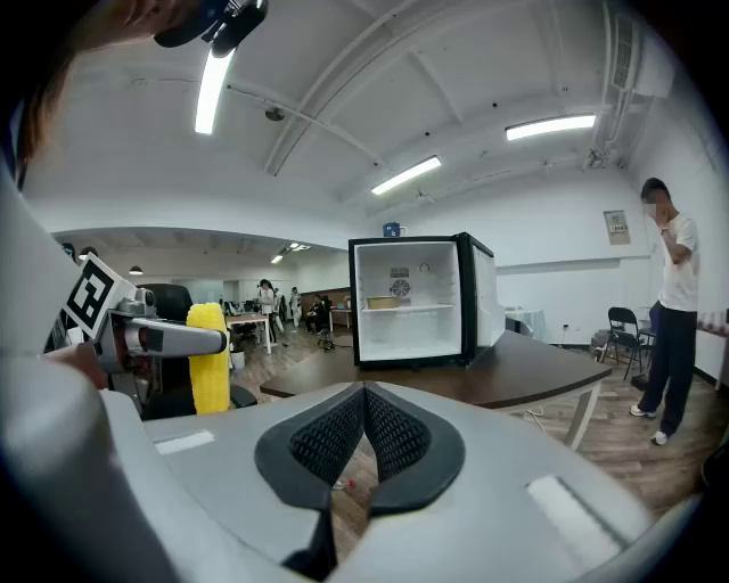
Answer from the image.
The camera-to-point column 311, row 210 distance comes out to 3.43 metres.
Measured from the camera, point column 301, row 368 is 0.66 metres away.
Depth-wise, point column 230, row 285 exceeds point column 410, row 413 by 4.67 metres.
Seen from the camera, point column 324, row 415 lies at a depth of 0.07 metres.
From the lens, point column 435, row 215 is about 3.72 metres away.
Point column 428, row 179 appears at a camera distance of 3.16 metres.
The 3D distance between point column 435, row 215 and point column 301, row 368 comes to 4.21 metres.
